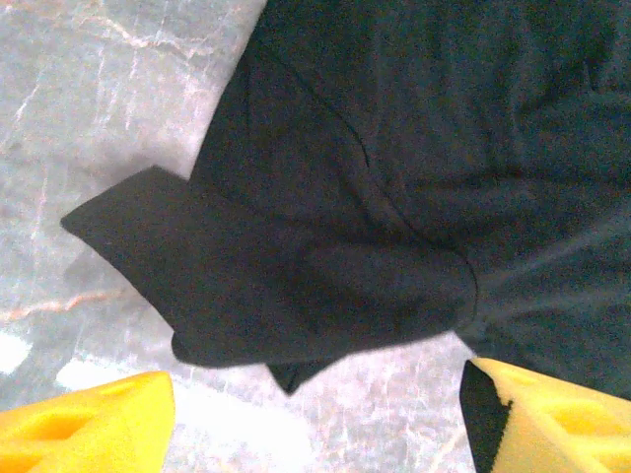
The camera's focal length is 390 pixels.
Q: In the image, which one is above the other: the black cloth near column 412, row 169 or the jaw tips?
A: the black cloth near column 412, row 169
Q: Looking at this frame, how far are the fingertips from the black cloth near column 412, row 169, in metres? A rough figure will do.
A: about 0.17 metres
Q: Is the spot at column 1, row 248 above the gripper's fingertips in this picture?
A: yes
